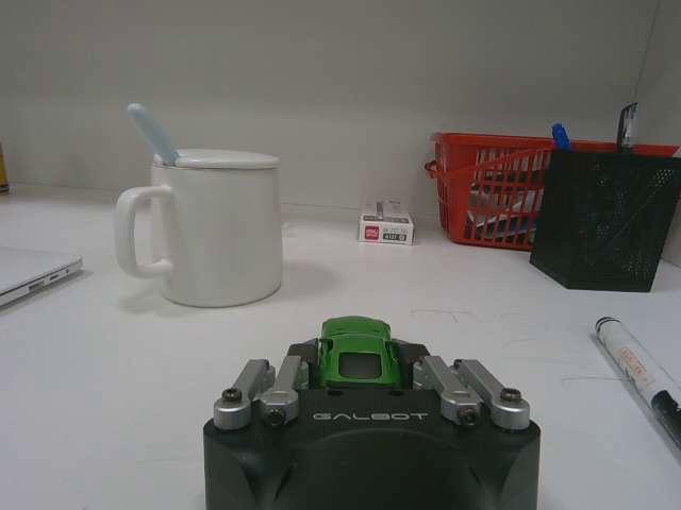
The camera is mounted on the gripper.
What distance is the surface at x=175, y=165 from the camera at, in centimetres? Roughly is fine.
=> It's about 25cm away.
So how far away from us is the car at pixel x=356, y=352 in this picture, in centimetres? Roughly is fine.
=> 19cm from the camera.
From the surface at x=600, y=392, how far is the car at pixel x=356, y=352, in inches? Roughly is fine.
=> I get 5in.
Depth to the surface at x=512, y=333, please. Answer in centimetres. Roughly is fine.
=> Depth: 25cm.
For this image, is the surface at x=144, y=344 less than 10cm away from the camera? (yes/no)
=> no
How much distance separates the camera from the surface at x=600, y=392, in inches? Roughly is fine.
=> It's roughly 8in from the lens.
